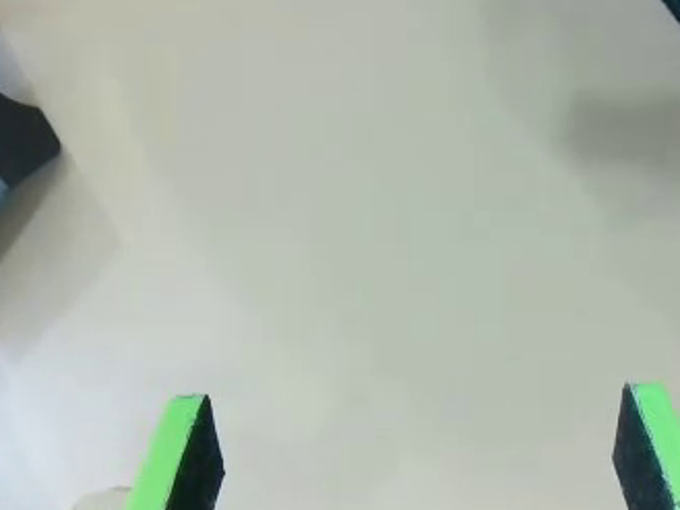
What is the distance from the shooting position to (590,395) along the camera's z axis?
1.193ft

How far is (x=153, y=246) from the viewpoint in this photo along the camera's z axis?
47.9cm

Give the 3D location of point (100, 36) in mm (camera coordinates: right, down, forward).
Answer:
(-156, -137, 451)

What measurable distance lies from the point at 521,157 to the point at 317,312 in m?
0.153

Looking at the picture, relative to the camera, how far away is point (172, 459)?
121 millimetres

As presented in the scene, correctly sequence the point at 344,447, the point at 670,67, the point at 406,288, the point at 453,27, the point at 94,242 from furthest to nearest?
the point at 94,242, the point at 344,447, the point at 406,288, the point at 453,27, the point at 670,67

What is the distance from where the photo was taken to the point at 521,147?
0.342m

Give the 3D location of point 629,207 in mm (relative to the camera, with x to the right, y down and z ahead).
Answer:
(132, -21, 325)

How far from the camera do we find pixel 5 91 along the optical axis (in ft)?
1.688

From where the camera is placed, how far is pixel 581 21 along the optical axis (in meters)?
0.310

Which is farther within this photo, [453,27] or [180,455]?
[453,27]

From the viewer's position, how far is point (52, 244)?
1.752ft

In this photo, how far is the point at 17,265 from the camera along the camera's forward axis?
565mm

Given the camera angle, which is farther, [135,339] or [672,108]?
[135,339]

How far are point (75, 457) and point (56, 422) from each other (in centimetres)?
3.4

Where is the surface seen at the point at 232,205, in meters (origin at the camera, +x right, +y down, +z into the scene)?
(-0.063, -0.028, 0.437)

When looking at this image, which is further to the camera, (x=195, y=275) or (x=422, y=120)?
(x=195, y=275)

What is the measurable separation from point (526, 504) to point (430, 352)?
0.349 feet

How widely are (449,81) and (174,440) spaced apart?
264 millimetres

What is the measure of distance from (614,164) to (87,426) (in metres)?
0.459

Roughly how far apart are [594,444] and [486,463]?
6.4cm

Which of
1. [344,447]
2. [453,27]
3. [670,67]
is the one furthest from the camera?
[344,447]

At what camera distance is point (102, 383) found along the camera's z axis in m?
0.553
